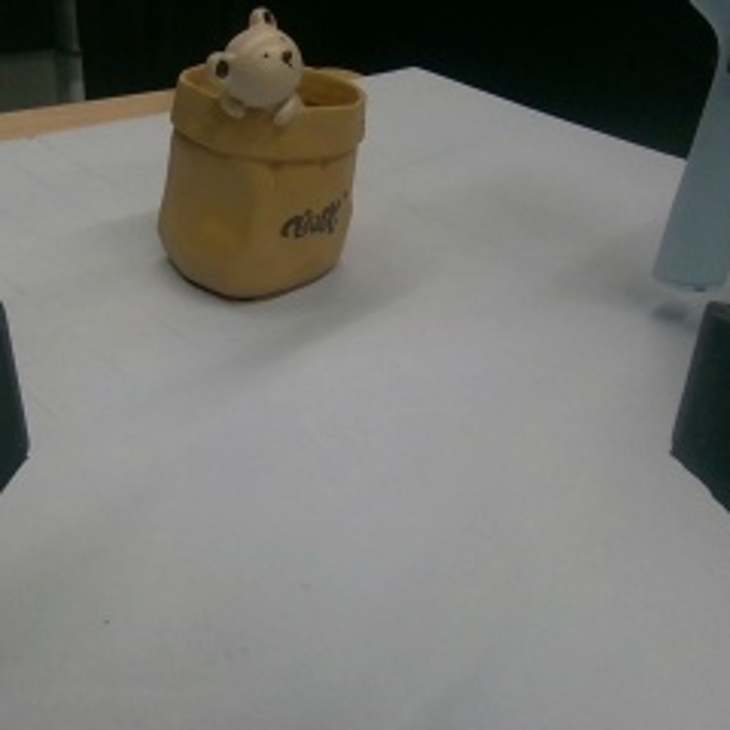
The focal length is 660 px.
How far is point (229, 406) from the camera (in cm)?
22.3
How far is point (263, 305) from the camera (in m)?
0.276
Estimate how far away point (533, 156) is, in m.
0.481
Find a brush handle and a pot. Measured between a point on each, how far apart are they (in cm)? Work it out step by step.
Brush handle: pixel (710, 190), depth ≈ 26.9 cm
Pot: pixel (260, 184), depth ≈ 24.6 cm
Gap in the image plane ≈ 18.2 cm
Depth gap = 26.9 - 24.6 = 2.3 cm
Distance = √(gap in the image plane² + depth gap²) = √(18.2² + 2.3²) = 18.3 cm
